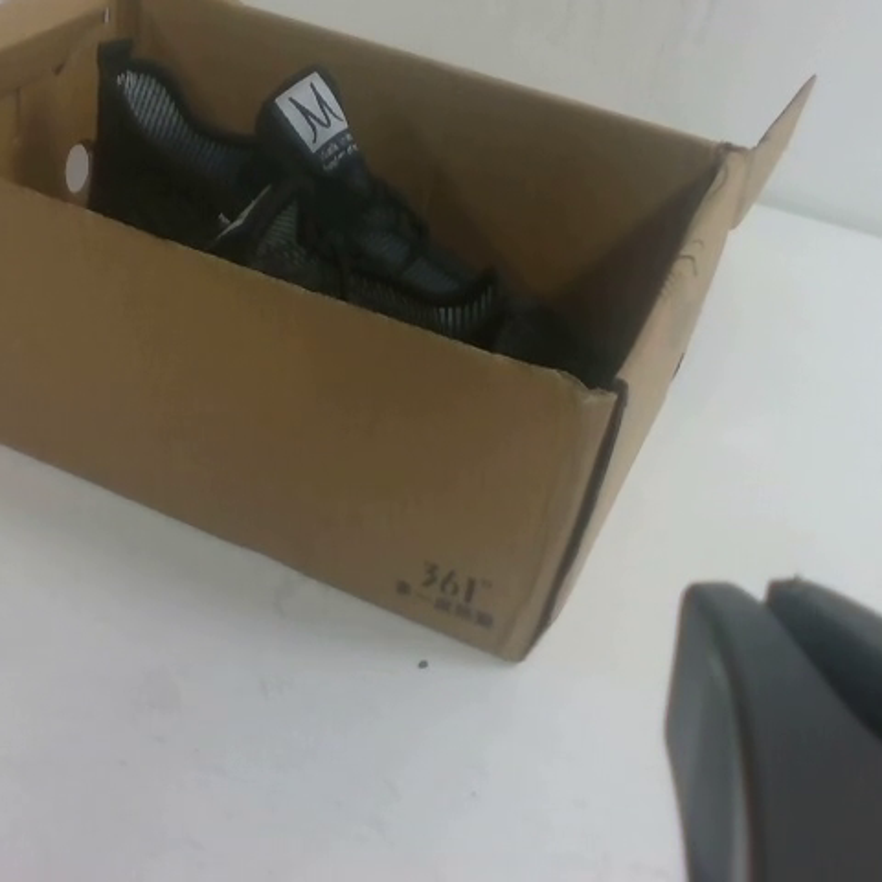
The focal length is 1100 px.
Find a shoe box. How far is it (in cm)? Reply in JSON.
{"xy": [432, 476], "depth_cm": 35.4}
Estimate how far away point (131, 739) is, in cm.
34.8
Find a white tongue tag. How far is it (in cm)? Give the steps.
Pixel: (311, 105)
Endpoints: (295, 85), (346, 157)
Size in pixels = √((346 − 295)² + (157 − 85)²) = 88 px
Physical size ≈ 3.6 cm
Distance = focal length × physical size ÷ size in pixels = 1100 × 3.6 ÷ 88 = 45.0 cm
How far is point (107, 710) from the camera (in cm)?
35.6
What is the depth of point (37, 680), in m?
0.36
